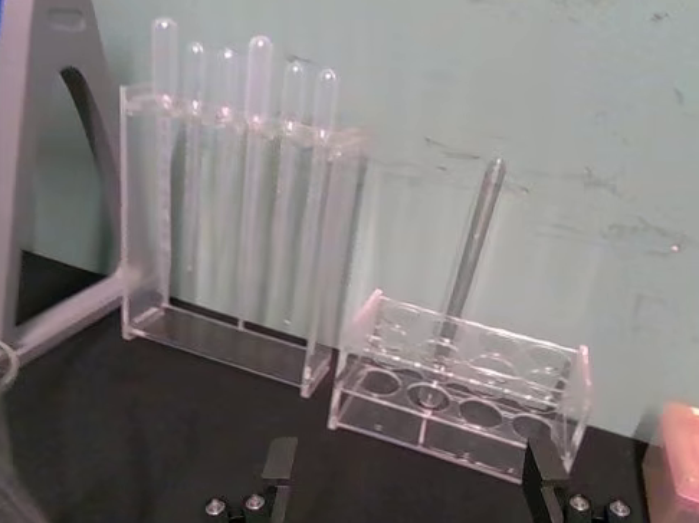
Please determine how far apart point x=491, y=318 and point x=522, y=382 are. (in inches)
2.1 inches
Please determine how far apart point x=425, y=45 and point x=355, y=125 are. (in inches)
2.8 inches
Please determine how far apart point x=74, y=354 and point x=686, y=201 are. (in inches)
16.7 inches
depth of point x=355, y=125
(in inches)
15.8 inches
Need the closer of point x=59, y=53 and point x=491, y=318 to the camera.
point x=59, y=53
